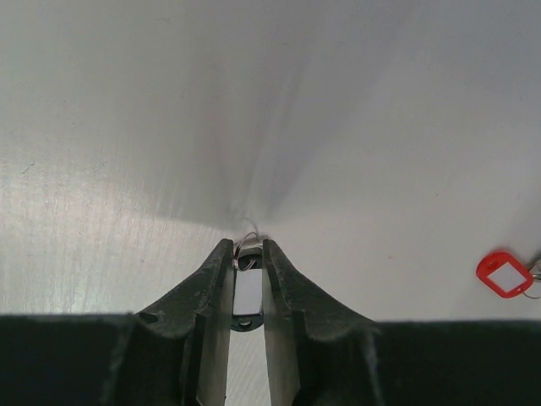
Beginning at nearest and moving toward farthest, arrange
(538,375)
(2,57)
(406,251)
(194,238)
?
(538,375)
(2,57)
(194,238)
(406,251)

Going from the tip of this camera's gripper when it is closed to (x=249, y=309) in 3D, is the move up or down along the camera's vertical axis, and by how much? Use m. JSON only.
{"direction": "down", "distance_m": 0.037}

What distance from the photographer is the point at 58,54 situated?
0.11 m

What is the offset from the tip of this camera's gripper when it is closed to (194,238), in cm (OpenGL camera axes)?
(-2.3, 0.2, -0.7)

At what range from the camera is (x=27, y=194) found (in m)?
0.13

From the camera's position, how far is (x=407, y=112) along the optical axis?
15.7cm

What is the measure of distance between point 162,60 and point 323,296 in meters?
0.09

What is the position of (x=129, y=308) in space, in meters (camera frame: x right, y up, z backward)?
(-0.065, -0.049, -0.164)

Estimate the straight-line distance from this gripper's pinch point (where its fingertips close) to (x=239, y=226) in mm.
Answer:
13

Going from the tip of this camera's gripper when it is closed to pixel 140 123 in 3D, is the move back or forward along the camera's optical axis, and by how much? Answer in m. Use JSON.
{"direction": "back", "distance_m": 0.023}

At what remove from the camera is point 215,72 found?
0.13m

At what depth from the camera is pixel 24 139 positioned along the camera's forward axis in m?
0.12

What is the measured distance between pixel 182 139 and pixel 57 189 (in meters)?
0.05

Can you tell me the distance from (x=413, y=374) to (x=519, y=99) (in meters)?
0.18

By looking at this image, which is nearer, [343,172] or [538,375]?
[538,375]

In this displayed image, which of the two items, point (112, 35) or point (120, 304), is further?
point (120, 304)

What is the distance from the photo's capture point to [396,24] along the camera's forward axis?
0.448ft

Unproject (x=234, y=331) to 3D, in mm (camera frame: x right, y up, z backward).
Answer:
(-19, -69, -193)

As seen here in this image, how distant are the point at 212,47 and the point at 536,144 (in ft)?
0.55

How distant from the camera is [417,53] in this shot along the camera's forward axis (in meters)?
0.14

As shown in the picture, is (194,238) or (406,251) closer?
(194,238)

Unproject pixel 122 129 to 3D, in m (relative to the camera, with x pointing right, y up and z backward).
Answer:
(-0.052, 0.026, -0.126)

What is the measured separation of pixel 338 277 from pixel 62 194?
0.444ft

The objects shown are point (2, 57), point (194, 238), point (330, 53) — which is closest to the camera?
point (2, 57)

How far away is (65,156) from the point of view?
0.12 m

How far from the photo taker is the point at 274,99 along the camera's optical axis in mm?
137

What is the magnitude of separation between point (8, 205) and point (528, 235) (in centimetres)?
26.4
